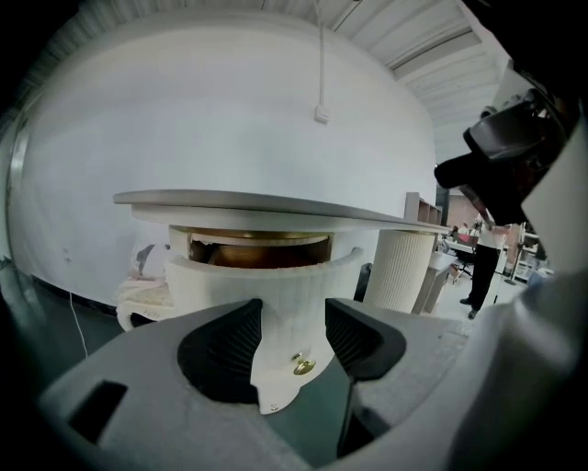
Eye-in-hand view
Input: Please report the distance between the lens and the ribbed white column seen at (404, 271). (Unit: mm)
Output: about 535 mm
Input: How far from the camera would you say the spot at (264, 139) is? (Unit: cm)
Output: about 62 cm
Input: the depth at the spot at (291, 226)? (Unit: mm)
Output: about 107 mm
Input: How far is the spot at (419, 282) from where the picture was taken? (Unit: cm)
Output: about 53 cm
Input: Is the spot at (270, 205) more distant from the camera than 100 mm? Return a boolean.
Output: false
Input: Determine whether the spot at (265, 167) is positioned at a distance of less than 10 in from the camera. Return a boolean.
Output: false
